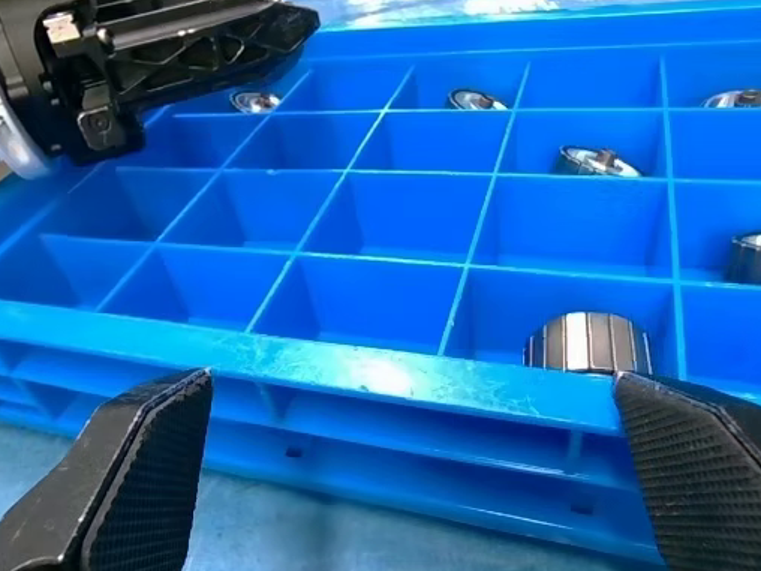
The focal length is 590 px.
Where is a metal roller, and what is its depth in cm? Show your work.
Pixel: (599, 343)
Endpoints: (530, 338), (648, 345)
Apparent size = √((648 − 530)² + (345 − 338)²) = 118 px
True size ≈ 2.6 cm
Distance from the camera = focal length × true size ÷ apparent size = 590 × 2.6 ÷ 118 = 13.0 cm
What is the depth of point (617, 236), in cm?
18.7
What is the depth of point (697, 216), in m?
0.18
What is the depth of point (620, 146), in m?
0.21
